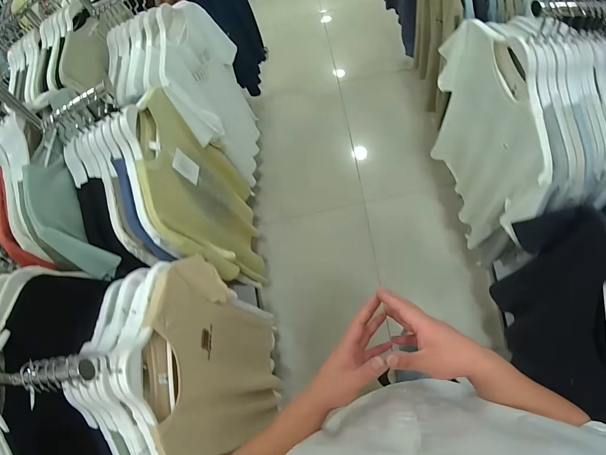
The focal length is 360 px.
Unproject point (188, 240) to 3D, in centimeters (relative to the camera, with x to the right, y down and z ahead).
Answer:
(-25.4, 3.0, 77.0)

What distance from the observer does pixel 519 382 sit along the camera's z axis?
350mm

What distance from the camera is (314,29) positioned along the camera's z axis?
201.4cm

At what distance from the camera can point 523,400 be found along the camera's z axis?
1.091ft

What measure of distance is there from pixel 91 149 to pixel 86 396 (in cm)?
51.0

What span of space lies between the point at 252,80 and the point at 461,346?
151.1 cm

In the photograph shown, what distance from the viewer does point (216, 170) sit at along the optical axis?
3.642ft

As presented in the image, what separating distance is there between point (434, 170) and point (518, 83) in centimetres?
96.4

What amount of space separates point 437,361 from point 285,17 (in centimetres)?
247.7

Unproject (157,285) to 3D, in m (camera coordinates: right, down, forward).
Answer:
(-0.268, 0.106, 0.618)

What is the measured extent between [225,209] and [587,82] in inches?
39.34

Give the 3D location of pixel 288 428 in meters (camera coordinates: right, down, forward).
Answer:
(-0.024, 0.262, 0.416)

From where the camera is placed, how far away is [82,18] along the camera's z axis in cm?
84.0

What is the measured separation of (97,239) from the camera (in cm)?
72.2

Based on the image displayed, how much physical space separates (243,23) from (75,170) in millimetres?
1096

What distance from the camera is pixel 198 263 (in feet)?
2.463

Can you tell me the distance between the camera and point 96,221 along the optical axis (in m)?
0.711

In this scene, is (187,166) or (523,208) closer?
(523,208)

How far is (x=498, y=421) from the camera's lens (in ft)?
0.983
